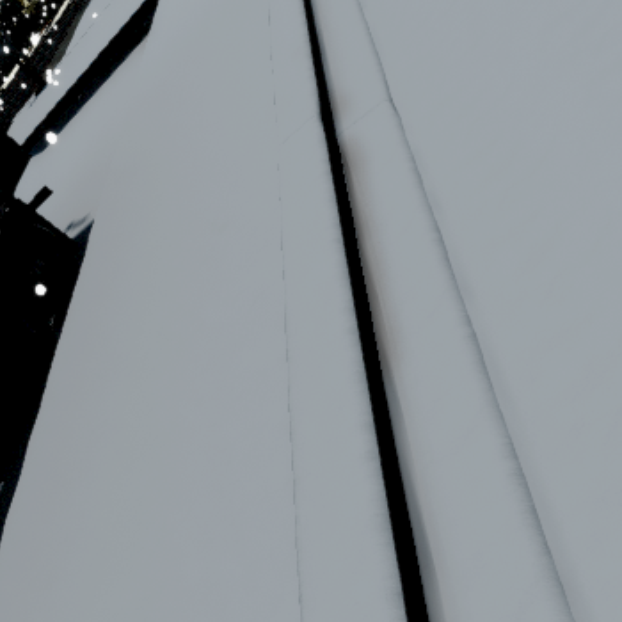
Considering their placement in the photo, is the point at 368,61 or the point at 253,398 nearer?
the point at 253,398

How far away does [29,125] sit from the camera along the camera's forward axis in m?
15.2

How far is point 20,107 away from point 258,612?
21952mm

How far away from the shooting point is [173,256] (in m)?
4.23

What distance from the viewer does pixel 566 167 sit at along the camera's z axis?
2783mm

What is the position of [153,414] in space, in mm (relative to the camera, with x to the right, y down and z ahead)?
(-935, 617, 3197)

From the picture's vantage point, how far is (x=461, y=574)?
72.8 inches

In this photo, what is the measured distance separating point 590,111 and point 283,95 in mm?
2281

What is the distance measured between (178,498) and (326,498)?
35.7 inches

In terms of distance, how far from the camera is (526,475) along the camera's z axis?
202cm

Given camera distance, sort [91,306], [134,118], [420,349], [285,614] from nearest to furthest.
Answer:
[285,614], [420,349], [91,306], [134,118]

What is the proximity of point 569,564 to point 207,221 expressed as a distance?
3.22 m

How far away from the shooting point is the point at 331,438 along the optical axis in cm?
224

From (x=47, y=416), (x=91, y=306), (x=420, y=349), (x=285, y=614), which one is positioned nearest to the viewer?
(x=285, y=614)

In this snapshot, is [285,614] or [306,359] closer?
[285,614]

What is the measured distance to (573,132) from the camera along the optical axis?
9.47 ft

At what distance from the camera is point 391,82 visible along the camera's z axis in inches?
166

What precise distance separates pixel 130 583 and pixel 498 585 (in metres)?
1.64

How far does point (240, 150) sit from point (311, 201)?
145cm

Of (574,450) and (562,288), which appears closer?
(574,450)

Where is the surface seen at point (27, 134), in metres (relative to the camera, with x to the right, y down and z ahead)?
(-7.35, -4.49, 14.43)

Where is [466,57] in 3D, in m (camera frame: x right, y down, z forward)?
(0.87, -1.46, 3.81)

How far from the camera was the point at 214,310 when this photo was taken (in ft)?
11.2
